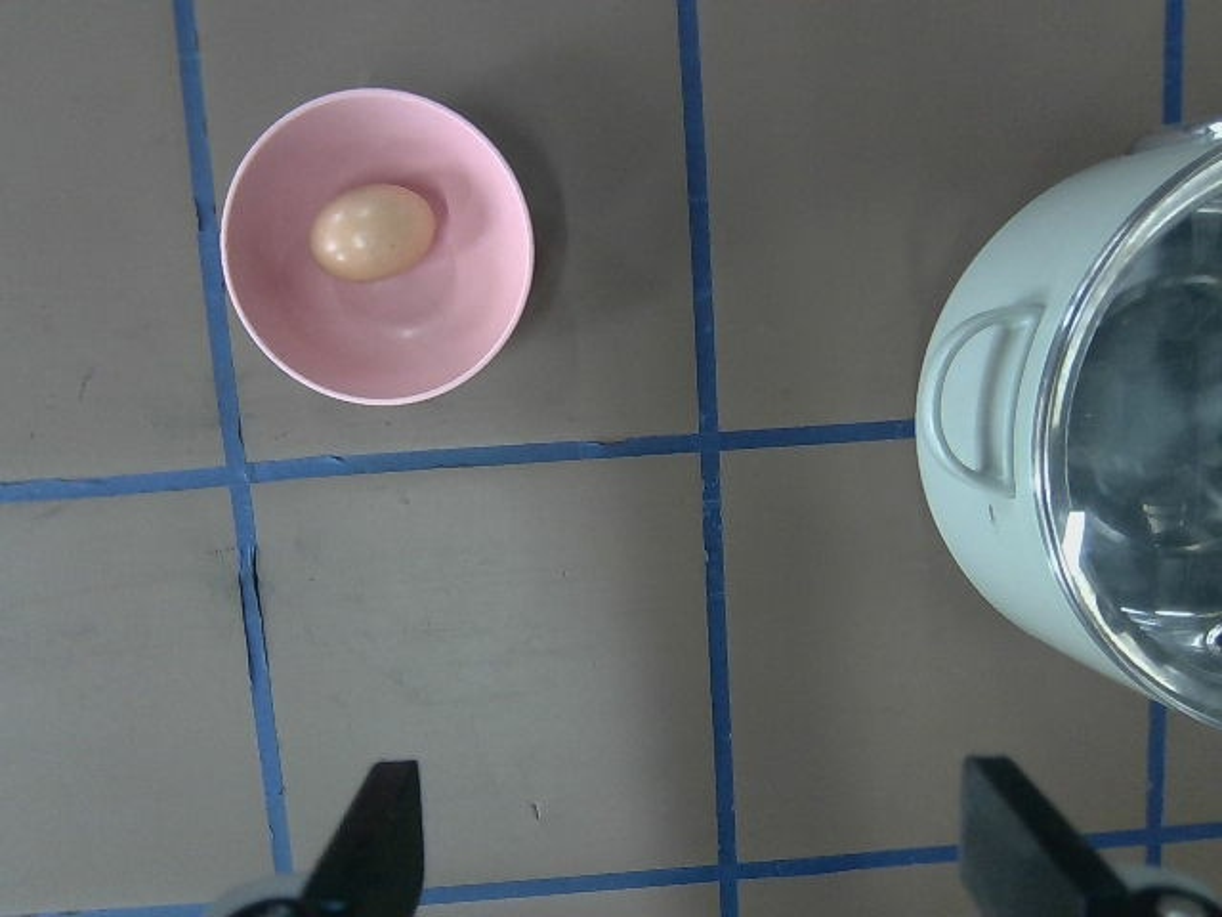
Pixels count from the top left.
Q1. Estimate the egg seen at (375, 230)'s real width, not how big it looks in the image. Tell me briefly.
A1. 58 mm or so.

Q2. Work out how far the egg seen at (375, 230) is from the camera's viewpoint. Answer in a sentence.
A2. The egg seen at (375, 230) sits about 406 mm away.

